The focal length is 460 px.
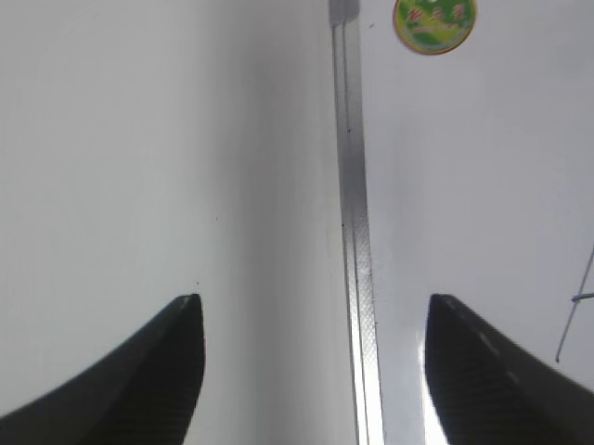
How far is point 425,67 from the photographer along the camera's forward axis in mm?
308

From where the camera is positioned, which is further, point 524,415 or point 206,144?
point 206,144

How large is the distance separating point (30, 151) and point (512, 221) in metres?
0.35

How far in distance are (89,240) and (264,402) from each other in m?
0.17

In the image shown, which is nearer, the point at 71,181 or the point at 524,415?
the point at 524,415

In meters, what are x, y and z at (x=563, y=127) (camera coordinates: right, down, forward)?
(0.173, -0.052, 0.298)

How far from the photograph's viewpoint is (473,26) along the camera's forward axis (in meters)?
0.30

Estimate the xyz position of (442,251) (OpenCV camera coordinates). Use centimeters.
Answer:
(9.7, 3.0, 30.7)

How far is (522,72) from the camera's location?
0.988 ft

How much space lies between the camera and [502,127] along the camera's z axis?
30.3 centimetres

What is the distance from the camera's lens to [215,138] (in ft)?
1.08

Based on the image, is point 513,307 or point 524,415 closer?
point 524,415

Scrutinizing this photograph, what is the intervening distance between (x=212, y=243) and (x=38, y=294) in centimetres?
13.8

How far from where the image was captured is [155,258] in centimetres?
33.4

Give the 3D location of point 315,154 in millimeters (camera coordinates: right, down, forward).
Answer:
(13, -37, 320)

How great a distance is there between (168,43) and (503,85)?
23.4 cm

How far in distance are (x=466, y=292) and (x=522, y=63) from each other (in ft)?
0.51

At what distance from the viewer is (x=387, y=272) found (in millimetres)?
311

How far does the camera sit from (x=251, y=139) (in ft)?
1.07

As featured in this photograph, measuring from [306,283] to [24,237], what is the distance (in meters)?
0.21

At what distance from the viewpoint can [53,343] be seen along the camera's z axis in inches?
13.46
